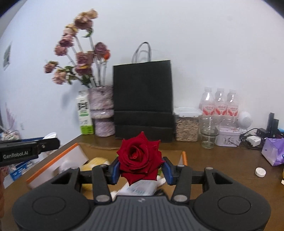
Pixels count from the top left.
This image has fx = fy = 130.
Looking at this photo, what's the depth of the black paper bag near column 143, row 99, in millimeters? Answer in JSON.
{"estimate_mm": 521}
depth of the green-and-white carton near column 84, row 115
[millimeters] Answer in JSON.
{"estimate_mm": 640}
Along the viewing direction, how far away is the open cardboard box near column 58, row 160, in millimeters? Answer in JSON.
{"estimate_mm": 306}
